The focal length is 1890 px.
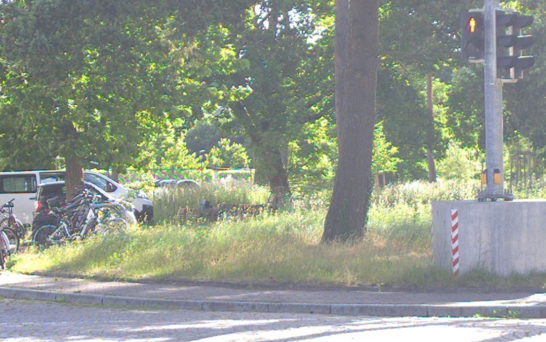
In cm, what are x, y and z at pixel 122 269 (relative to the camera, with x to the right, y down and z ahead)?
(-219, 143, 2761)

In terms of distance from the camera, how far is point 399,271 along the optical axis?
2469cm

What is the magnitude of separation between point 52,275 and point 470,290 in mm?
8199

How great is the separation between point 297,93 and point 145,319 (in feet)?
161

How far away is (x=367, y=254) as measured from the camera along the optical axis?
2910 cm

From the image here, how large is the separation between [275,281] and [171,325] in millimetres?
5891

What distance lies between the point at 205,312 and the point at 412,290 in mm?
3129

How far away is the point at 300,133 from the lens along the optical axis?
218 ft

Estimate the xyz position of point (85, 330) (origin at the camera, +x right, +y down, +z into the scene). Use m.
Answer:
(-1.82, 1.54, 18.36)

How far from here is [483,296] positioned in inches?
893

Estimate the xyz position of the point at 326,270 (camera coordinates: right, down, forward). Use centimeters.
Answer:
(72, 133, 2546)

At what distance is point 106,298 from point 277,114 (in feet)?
134

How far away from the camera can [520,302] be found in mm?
21824

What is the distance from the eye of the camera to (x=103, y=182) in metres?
44.7

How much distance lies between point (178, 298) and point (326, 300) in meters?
2.14

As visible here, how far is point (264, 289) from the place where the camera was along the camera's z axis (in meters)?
24.5

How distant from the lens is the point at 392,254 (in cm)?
2967

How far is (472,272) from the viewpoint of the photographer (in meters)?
23.4

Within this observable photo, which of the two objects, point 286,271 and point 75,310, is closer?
point 75,310
